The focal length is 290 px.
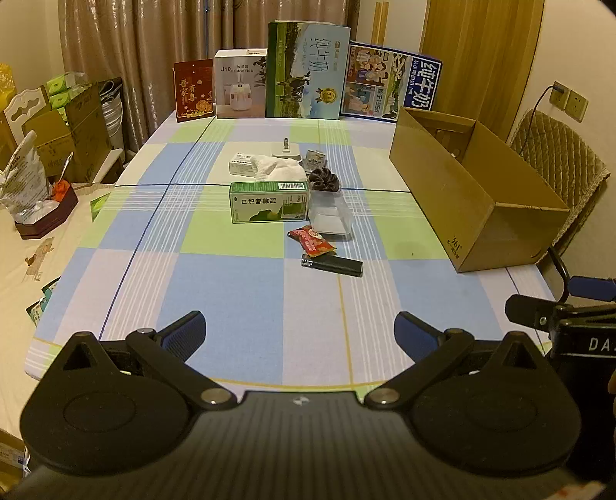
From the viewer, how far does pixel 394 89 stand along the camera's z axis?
69.9cm

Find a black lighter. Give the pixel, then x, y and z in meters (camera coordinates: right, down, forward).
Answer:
(331, 265), at (0.040, 0.028, 0.369)

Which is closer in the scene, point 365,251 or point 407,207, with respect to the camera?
point 365,251

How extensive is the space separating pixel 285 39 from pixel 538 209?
24.95 inches

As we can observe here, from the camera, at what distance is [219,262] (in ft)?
1.214

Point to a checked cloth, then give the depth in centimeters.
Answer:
[216,277], 35.3 centimeters

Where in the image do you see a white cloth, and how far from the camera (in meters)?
(277,168), 0.453 meters

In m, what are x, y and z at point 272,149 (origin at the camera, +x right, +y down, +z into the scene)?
(-0.056, -0.186, 0.542)

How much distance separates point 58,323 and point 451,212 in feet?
1.897

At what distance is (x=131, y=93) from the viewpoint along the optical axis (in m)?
1.299

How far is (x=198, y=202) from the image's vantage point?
45.8 centimetres

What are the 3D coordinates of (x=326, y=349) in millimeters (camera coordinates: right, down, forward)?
(28, 112, 294)

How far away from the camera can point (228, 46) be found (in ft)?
4.117

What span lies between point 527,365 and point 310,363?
0.796 feet

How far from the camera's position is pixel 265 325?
12.21 inches

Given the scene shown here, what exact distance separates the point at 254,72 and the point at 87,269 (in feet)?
1.906

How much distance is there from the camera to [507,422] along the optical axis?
0.134ft

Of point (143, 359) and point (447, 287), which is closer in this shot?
point (143, 359)

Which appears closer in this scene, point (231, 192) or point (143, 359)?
point (143, 359)

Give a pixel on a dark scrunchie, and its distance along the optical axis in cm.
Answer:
(323,179), 47.3 cm

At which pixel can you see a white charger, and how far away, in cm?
(285,149), 54.1 cm

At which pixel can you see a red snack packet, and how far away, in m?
[315,240], 0.389 m

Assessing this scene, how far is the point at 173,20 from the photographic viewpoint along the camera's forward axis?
3.605 ft
